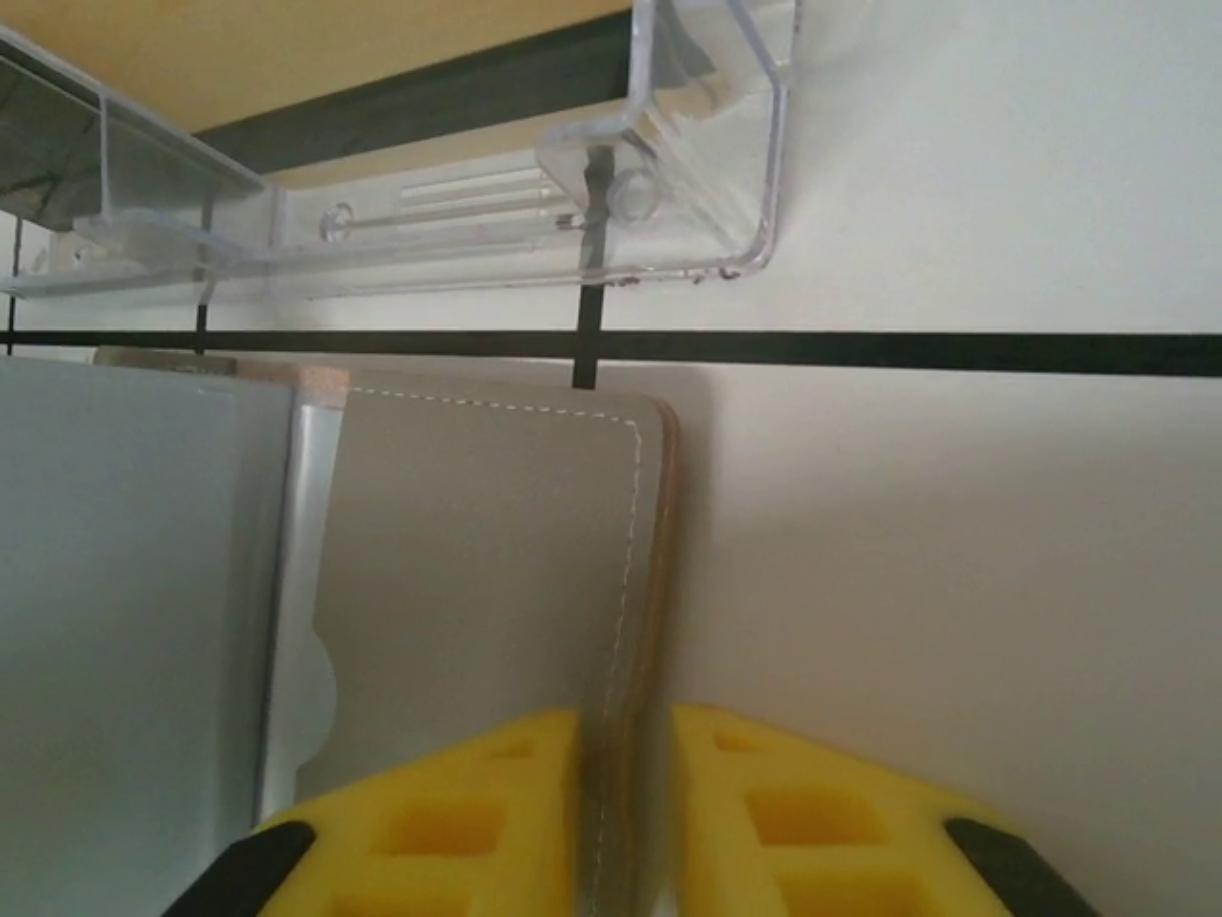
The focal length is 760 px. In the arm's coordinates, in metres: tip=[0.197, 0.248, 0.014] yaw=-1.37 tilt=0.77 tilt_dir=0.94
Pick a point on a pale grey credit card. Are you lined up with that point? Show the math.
Pale grey credit card: at (306, 554)
Where the gripper would land, going straight down: (627, 745)
Gap right in the picture ≈ -0.062 m
Gap up in the picture ≈ 0.024 m
Picture right, in the arm's axes = (cos(yaw), sin(yaw)) = (cos(-1.37), sin(-1.37)) = (0.199, -0.980)
Picture up, in the arm's axes = (-sin(yaw), cos(yaw)) = (0.980, 0.199)
Move = gap right × picture right + gap up × picture up = -0.062 × (0.199, -0.980) + 0.024 × (0.980, 0.199) = (0.011, 0.066) m
Goal = tip + move = (0.197, 0.248) + (0.011, 0.066) = (0.208, 0.314) m
Length of the move = √(0.011² + 0.066²) = 0.067 m
Lined up (within 0.02 m)? 0.067 ≥ 0.02, so no
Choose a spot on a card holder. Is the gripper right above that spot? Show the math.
Card holder: at (478, 574)
Where the gripper would land, going straight down: (627, 745)
Gap right in the picture ≈ -0.020 m
Gap up in the picture ≈ 0.021 m
Picture right, in the arm's axes = (cos(yaw), sin(yaw)) = (cos(-1.37), sin(-1.37)) = (0.199, -0.980)
Picture up, in the arm's axes = (-sin(yaw), cos(yaw)) = (0.980, 0.199)
Move = gap right × picture right + gap up × picture up = -0.020 × (0.199, -0.980) + 0.021 × (0.980, 0.199) = (0.017, 0.024) m
Goal = tip + move = (0.197, 0.248) + (0.017, 0.024) = (0.214, 0.272) m
Length of the move = √(0.017² + 0.024²) = 0.029 m
Lined up (within 0.02 m)? 0.029 ≥ 0.02, so no
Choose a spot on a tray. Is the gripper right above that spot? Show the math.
Tray: at (669, 172)
Where the gripper would land, going straight down: (627, 745)
Gap right in the picture ≈ 0.007 m
Gap up in the picture ≈ 0.073 m
Picture right, in the arm's axes = (cos(yaw), sin(yaw)) = (cos(-1.37), sin(-1.37)) = (0.199, -0.980)
Picture up, in the arm's axes = (-sin(yaw), cos(yaw)) = (0.980, 0.199)
Move = gap right × picture right + gap up × picture up = 0.007 × (0.199, -0.980) + 0.073 × (0.980, 0.199) = (0.073, 0.008) m
Goal = tip + move = (0.197, 0.248) + (0.073, 0.008) = (0.270, 0.256) m
Length of the move = √(0.073² + 0.008²) = 0.073 m
Lined up (within 0.02 m)? 0.073 ≥ 0.02, so no
